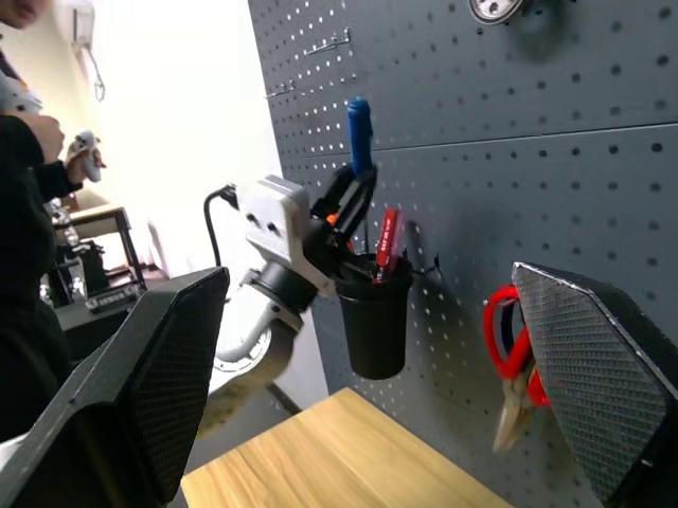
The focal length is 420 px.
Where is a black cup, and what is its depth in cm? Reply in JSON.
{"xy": [379, 355], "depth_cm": 42.7}
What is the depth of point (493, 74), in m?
0.32
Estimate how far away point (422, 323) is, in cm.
49.8
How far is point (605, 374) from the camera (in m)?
0.07
